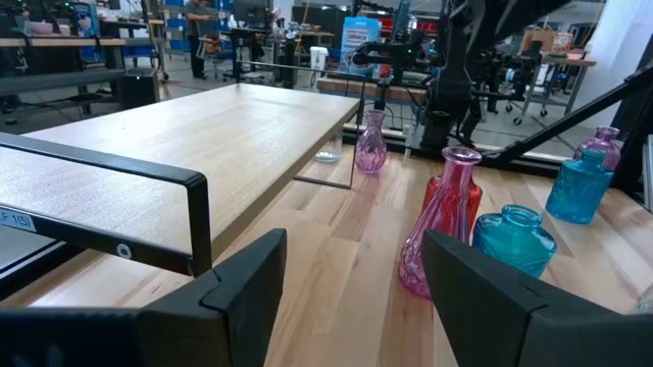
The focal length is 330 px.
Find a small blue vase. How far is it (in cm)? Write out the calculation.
Pixel: (584, 178)
Endpoints: (566, 220), (595, 150)
Apparent size = √((595 - 566)² + (220 - 150)²) = 76 px
Actual size ≈ 11.2 cm
Depth = focal length × actual size / apparent size = 330 × 11.2 / 76 = 48.6 cm
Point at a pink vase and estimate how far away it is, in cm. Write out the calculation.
Pixel: (445, 215)
Endpoints: (422, 213), (468, 232)
Apparent size = √((468 - 422)² + (232 - 213)²) = 50 px
Actual size ≈ 4.4 cm
Depth = focal length × actual size / apparent size = 330 × 4.4 / 50 = 29.0 cm
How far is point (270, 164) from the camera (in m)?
0.231
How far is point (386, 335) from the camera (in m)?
0.284
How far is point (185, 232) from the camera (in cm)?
14.8
